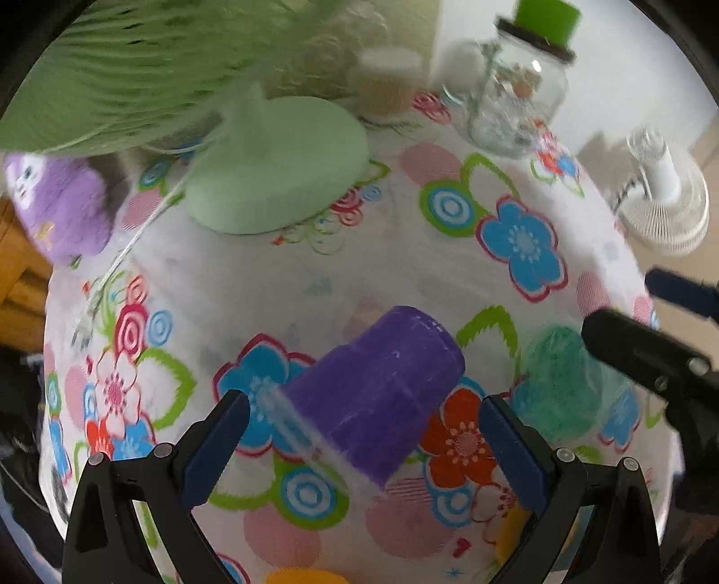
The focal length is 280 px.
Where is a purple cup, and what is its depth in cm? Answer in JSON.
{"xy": [370, 396], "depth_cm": 10.1}
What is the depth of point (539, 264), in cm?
18.6
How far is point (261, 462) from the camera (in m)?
0.147
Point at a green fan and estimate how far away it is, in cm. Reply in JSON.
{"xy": [265, 175], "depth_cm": 18.3}
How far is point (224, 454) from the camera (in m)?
0.084
